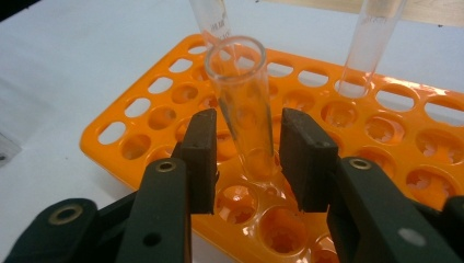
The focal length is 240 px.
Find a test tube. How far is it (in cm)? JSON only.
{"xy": [364, 54], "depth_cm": 11.2}
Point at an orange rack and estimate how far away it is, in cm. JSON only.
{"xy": [385, 128], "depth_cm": 11.8}
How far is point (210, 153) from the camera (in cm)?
7.2
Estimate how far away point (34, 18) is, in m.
0.391
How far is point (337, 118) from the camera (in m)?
0.127
